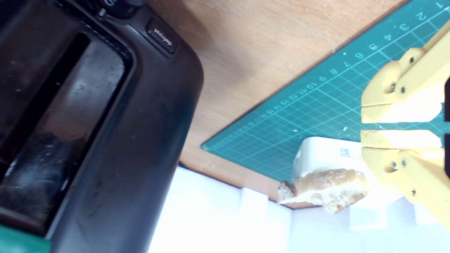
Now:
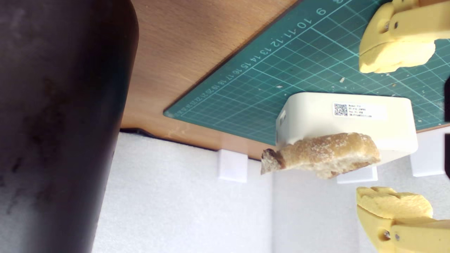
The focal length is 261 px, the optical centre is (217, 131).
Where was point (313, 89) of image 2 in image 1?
[322, 134]
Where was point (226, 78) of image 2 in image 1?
[254, 120]
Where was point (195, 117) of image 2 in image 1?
[226, 152]
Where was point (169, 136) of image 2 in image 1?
[200, 170]
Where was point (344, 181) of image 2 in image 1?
[357, 228]
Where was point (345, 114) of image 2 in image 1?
[348, 156]
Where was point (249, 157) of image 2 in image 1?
[269, 198]
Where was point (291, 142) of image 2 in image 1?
[303, 175]
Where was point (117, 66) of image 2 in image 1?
[193, 101]
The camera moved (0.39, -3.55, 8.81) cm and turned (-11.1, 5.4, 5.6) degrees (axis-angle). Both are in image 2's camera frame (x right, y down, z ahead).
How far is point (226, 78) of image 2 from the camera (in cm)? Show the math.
Same point in image 1: (254, 120)
Lens distortion: small
Corrected for the turn = (254, 120) rotated by (11.1, -5.4, -5.6) degrees = (226, 66)
Disparity in y = 66 - 78 = -12 px
Pixels from centre = 66 - 131 = -65 px
Depth = (focal length * move down - pixels from centre * move ahead) / disparity = (261 * (-3.55) - (-65) * 8.81) / (-12) = (-926.55 - (-572.65)) / (-12) = -353.9 / (-12) = 29.5 cm
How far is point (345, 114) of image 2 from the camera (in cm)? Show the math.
Same point in image 1: (348, 156)
Lens distortion: small
Corrected for the turn = (348, 156) rotated by (11.1, -5.4, -5.6) degrees = (318, 94)
Disparity in x = 318 - 345 = -27 px
Pixels from centre = 318 - 217 = 101 px
Depth = (focal length * move right - pixels from centre * move ahead) / disparity = (261 * 0.39 - 101 * 8.81) / (-27) = (101.79 - 889.81) / (-27) = -788.02 / (-27) = 29.2 cm
